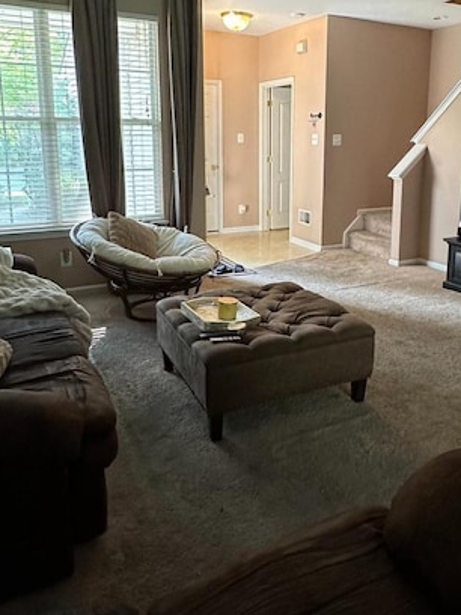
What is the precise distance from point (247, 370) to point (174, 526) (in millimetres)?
712

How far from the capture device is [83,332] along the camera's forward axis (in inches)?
116

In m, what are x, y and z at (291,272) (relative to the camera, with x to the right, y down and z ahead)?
(0.65, -0.41, 5.43)

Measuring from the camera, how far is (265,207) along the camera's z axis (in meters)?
7.41

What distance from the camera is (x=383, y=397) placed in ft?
9.51

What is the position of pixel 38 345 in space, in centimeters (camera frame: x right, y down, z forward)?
(-85, 14, 250)

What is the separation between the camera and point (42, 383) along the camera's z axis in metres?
2.14

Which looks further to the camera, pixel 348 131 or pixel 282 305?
pixel 348 131

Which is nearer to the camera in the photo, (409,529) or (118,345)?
(409,529)

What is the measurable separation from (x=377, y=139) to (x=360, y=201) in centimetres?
81

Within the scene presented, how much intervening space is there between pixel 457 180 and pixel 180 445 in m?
4.12

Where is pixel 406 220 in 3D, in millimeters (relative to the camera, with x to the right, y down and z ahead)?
(1942, -981, 5534)

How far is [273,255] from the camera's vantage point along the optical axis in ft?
20.4

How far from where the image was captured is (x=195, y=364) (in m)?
2.54

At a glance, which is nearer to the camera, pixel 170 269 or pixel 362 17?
pixel 170 269

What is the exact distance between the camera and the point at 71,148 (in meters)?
4.45

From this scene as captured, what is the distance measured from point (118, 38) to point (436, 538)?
4382 millimetres

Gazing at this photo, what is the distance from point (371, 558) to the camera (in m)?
1.25

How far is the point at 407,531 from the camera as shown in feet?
4.01

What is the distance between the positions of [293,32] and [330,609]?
6438mm

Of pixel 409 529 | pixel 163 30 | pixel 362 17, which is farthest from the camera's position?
pixel 362 17

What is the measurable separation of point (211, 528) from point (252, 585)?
2.93 ft

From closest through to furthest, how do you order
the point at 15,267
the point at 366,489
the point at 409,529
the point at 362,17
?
the point at 409,529 → the point at 366,489 → the point at 15,267 → the point at 362,17
